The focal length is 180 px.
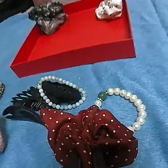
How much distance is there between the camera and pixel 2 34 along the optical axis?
0.588m

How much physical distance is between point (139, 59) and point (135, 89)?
2.54 inches

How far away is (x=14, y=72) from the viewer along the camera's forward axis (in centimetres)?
37.0

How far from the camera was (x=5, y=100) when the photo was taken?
12.41 inches

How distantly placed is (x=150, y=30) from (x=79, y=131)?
0.265m

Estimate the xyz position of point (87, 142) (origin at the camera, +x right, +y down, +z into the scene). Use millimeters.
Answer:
(2, 40, 114)

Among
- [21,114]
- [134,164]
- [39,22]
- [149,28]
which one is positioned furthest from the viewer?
[39,22]

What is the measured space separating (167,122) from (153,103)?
0.032 meters

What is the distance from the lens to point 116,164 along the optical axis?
11.1 centimetres

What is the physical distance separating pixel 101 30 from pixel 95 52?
0.101 m

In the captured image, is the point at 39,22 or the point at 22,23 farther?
the point at 22,23

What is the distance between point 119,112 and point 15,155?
15.2cm

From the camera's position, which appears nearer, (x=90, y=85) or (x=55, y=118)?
(x=55, y=118)

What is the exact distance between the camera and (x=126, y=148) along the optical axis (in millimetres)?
109

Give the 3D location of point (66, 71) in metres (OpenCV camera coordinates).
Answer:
(-0.030, -0.022, 0.306)

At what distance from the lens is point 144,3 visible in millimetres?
391

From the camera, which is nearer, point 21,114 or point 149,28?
point 21,114

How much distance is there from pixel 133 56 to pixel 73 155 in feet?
0.688

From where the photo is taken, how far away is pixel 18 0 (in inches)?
26.37

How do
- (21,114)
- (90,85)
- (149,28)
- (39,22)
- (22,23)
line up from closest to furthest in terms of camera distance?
(21,114), (90,85), (149,28), (39,22), (22,23)

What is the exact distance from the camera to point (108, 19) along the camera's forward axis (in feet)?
1.250

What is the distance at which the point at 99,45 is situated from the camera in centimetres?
26.7

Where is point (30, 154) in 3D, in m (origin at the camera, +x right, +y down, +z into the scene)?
(-0.071, 0.091, 0.209)
